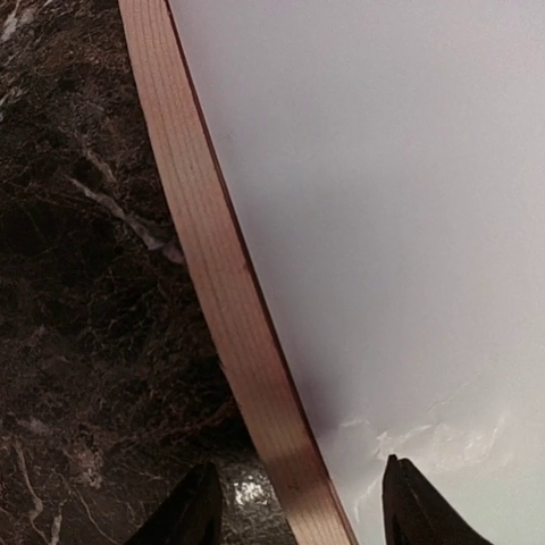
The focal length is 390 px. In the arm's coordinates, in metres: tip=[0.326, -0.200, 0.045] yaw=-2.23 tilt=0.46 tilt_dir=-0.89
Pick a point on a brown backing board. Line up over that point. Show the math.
Brown backing board: pixel (203, 215)
Going straight down, the gripper lands at: (298, 463)
Offset right in the picture: about -0.025 m
Offset up in the picture: about 0.071 m
Picture right, in the arm's axes = (cos(yaw), sin(yaw)) = (cos(-2.23), sin(-2.23)) = (-0.612, -0.790)
Picture up, in the arm's axes = (-sin(yaw), cos(yaw)) = (0.790, -0.612)
Move = offset right * picture right + offset up * picture up = -0.025 * (-0.612, -0.790) + 0.071 * (0.790, -0.612) = (0.071, -0.024) m
New position = tip + move = (0.326, -0.200) + (0.071, -0.024) = (0.397, -0.224) m
Distance to move = sqrt(0.071^2 + (-0.024)^2) = 0.075 m
Already lined up (within 0.02 m)? 0.075 >= 0.02, so no
